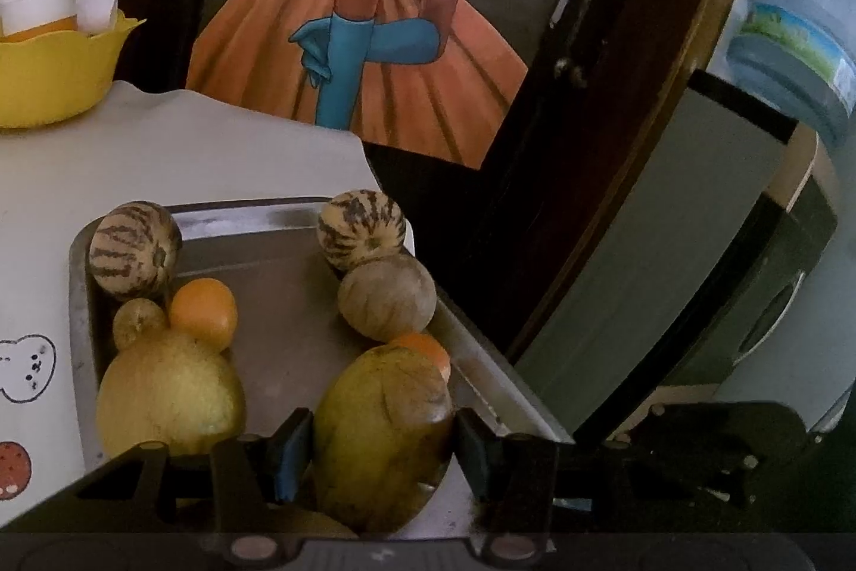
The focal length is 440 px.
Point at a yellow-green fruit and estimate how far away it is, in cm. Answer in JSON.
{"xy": [384, 416], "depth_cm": 13.4}
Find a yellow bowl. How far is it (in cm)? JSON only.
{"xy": [50, 77], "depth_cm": 26.2}
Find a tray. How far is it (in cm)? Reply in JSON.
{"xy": [295, 344], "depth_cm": 22.2}
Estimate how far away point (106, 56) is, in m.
0.304
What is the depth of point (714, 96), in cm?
48.6
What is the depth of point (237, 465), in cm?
9.2
